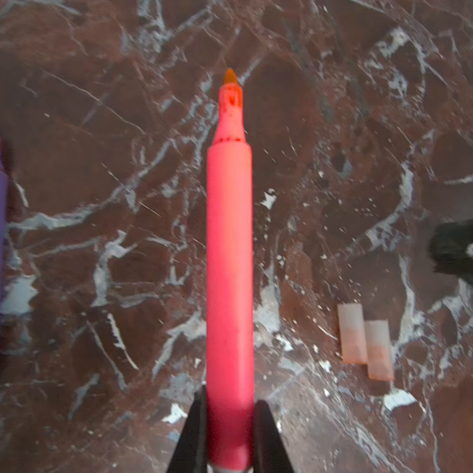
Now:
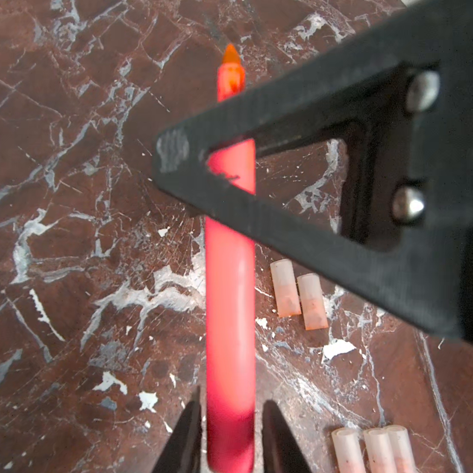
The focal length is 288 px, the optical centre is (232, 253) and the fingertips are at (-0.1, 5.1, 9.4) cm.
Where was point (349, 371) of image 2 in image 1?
[408, 425]
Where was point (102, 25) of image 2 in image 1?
[186, 35]
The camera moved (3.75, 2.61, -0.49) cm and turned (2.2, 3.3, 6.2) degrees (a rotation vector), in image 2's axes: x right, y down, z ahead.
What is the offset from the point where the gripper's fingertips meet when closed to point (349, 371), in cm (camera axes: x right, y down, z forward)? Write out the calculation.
Match in image 1: (408, 425)
Lens distortion: small
Without the rotation = (408, 425) rotated by (-2.2, -3.3, -6.2) degrees = (407, 415)
Shift in x = 407 - 349 = 58 px
Pixels from centre = 407 - 232 = 175 px
Depth = (focal length · move right - pixels from centre · move ahead) / shift = (288 · 3.75 - 175 · (-0.49)) / 58 = (1080 - (-85.75)) / 58 = 1165.75 / 58 = 20.1 cm
Right of the camera ≈ 8.2 cm
Down from the camera ≈ 7.8 cm
Offset = (right, down, depth) - fingertips = (8.2, 7.8, 20.1) - (-0.1, 5.1, 9.4) = (8.3, 2.7, 10.7) cm
Would closing now pinch that exact spot? no
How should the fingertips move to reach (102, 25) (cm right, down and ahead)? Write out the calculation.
Match in image 1: (186, 35)
Lens distortion: small
Without the rotation = (186, 35) rotated by (-2.2, -3.3, -6.2) degrees = (148, 56)
Shift in x = 148 - 102 = 46 px
Pixels from centre = 148 - 232 = -84 px
Depth = (focal length · move right - pixels from centre · move ahead) / shift = (288 · 3.75 - (-84) · (-0.49)) / 46 = (1080 - 41.16) / 46 = 1038.84 / 46 = 22.6 cm
Right of the camera ≈ -10.2 cm
Down from the camera ≈ -16.7 cm
Offset = (right, down, depth) - fingertips = (-10.2, -16.7, 22.6) - (-0.1, 5.1, 9.4) = (-10.1, -21.8, 13.2) cm
Would closing now pinch that exact spot? no
